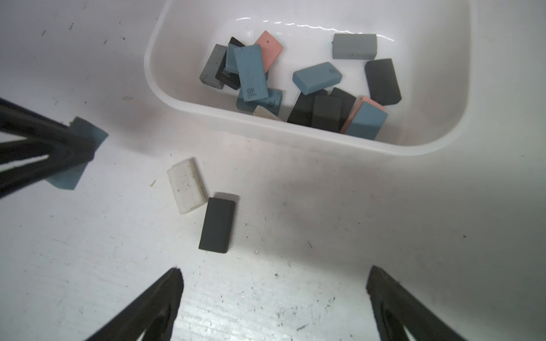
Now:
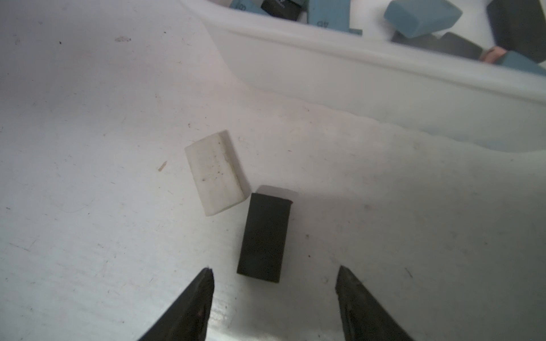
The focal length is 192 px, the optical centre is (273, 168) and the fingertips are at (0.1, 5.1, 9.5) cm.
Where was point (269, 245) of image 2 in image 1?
[218, 230]
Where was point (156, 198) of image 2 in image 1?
[148, 204]
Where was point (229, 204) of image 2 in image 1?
[194, 205]
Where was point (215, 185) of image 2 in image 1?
[186, 194]
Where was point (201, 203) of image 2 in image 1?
[177, 206]
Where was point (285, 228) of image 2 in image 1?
[231, 219]
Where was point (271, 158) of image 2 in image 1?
[224, 174]
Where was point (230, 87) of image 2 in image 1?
[198, 128]
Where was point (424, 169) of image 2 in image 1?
[322, 177]
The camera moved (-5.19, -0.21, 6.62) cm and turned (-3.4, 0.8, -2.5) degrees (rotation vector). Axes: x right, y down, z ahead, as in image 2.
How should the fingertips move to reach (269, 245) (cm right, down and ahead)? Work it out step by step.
Match in image 1: (218, 230)
Lens distortion: small
With the camera's turn undone = (218, 230) rotated by (3.4, -0.8, 2.5) degrees = (214, 215)
Parallax in x = 214 - 269 = -55 px
Pixels from centre = 214 - 273 = -59 px
Depth = (focal length * move right - pixels from centre * move ahead) / parallax = (192 * (-5.19) - (-59) * 6.62) / (-55) = (-996.48 - (-390.58)) / (-55) = -605.9 / (-55) = 11.0 cm
Right of the camera ≈ -0.2 cm
Down from the camera ≈ 4.1 cm
From the fingertips = (right, down, depth) - fingertips = (-0.2, 4.1, 11.0) - (0.1, 5.1, 9.5) = (-0.3, -1.0, 1.5) cm
Between the fingers? no
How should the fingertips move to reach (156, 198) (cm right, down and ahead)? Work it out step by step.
Match in image 1: (148, 204)
Lens distortion: small, but non-square pixels can throw off triangulation
Depth by eye ≈ 13.0 cm
Right of the camera ≈ -8.0 cm
Down from the camera ≈ 1.9 cm
From the fingertips = (right, down, depth) - fingertips = (-8.0, 1.9, 13.0) - (0.1, 5.1, 9.5) = (-8.1, -3.2, 3.5) cm
Between the fingers? no
